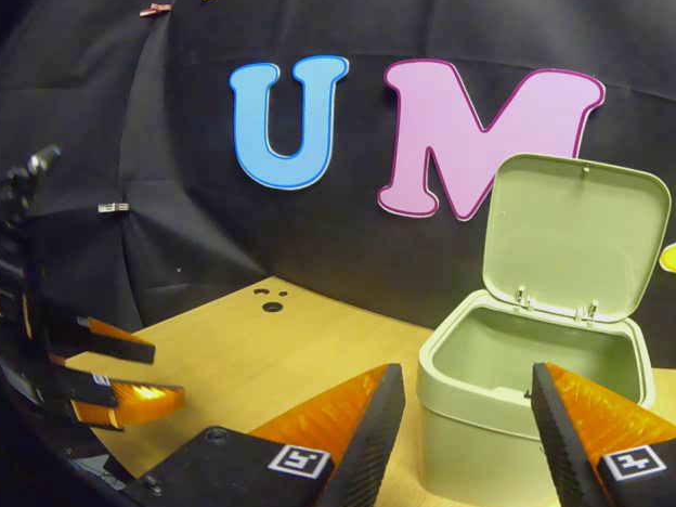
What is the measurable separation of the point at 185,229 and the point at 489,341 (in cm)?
88.8

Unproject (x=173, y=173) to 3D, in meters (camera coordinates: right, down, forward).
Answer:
(-0.499, -0.232, 0.909)

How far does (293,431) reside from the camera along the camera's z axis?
103 millimetres

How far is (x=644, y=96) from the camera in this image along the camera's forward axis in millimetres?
279

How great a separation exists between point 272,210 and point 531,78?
2.019 feet

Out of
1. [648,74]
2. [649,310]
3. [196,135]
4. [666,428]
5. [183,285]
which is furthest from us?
[183,285]

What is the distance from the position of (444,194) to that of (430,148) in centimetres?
8.7

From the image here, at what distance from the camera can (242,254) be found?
101.1cm

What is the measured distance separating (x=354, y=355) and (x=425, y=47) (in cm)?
64.0

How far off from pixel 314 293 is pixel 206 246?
365mm

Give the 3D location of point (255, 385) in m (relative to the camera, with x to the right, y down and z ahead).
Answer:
(-0.173, 0.267, 0.593)

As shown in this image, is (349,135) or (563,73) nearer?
(563,73)

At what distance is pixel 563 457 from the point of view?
70 mm

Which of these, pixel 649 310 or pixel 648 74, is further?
pixel 649 310

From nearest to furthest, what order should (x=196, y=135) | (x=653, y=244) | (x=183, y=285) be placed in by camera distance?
1. (x=653, y=244)
2. (x=196, y=135)
3. (x=183, y=285)

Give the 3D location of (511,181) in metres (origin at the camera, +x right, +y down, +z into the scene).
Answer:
(0.170, -0.082, 0.308)

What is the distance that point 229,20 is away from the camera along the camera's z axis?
0.610 metres

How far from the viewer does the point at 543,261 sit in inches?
12.56

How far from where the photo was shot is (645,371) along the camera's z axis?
0.613 feet

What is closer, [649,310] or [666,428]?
[666,428]

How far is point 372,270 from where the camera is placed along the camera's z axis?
0.735 m

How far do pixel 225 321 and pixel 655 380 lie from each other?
952mm

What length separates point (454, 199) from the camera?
52.5 centimetres
